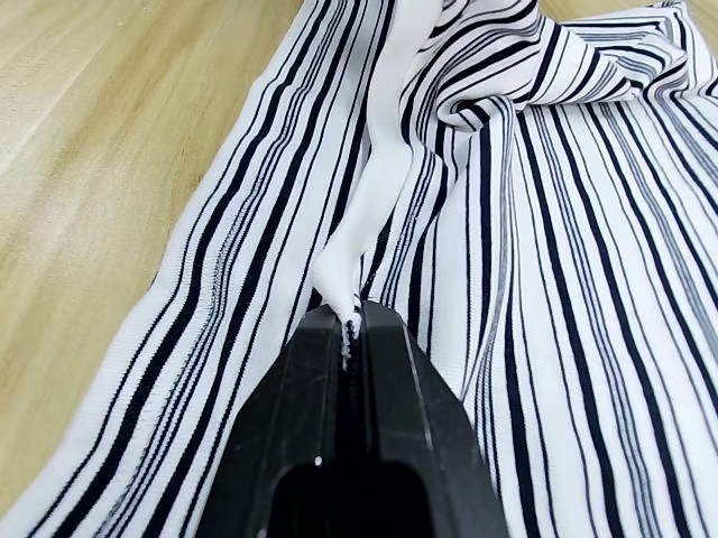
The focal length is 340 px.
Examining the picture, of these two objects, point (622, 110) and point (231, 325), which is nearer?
point (231, 325)

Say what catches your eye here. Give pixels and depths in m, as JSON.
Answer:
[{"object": "fabric", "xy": [352, 270], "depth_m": 0.106}]

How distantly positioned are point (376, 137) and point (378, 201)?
36 mm

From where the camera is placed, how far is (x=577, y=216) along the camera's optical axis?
13.5 centimetres

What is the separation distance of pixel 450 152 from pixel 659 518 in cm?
13.5

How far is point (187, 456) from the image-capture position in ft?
0.27

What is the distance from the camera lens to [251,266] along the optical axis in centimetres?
11.1

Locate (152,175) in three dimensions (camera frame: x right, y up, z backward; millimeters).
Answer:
(-77, 43, -128)

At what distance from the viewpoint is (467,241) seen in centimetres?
11.7

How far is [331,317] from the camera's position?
0.09 m

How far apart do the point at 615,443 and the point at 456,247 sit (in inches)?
2.78

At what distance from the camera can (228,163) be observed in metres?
0.13

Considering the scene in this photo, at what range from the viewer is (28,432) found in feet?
0.26

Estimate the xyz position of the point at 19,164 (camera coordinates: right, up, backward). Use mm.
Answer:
(-125, 46, -124)

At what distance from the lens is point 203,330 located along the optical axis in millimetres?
98

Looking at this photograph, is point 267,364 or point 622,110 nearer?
point 267,364

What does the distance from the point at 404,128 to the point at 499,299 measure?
8.6 centimetres

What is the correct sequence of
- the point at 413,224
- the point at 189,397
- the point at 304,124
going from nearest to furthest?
the point at 189,397 → the point at 413,224 → the point at 304,124
